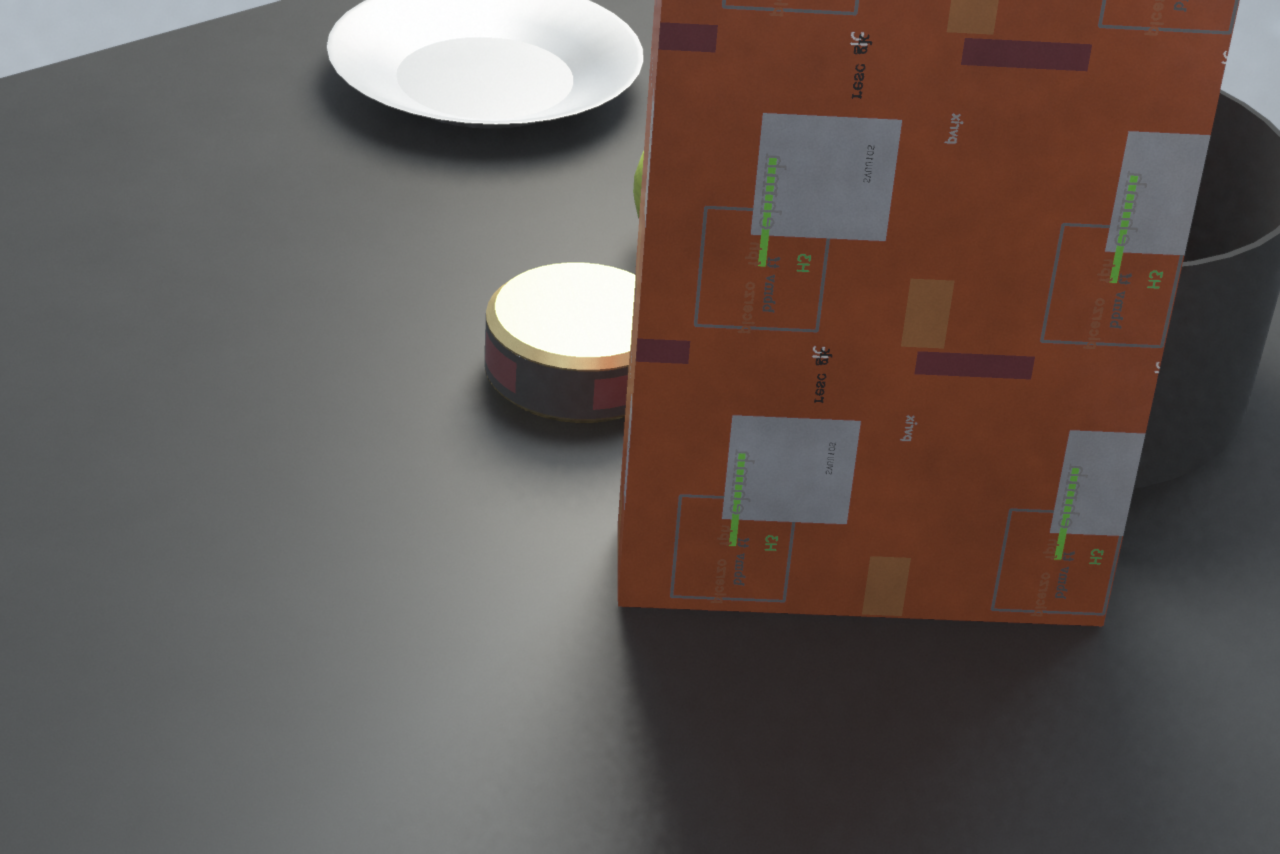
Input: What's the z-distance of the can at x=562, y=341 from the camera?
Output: It's about 108.9 cm away.
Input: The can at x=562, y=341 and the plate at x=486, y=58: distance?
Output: Roughly 32.9 cm.
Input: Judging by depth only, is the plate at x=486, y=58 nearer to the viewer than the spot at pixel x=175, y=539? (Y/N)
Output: N
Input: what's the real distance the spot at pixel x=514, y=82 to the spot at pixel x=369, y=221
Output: They're about 16.0 cm apart.
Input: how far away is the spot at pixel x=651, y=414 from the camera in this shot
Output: 94.4 cm, roughly.
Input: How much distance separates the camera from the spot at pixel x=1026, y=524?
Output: Roughly 97.6 cm.
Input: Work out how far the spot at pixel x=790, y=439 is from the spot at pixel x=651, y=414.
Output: approx 5.4 cm
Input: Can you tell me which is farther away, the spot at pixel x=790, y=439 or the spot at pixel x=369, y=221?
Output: It's the spot at pixel x=369, y=221.
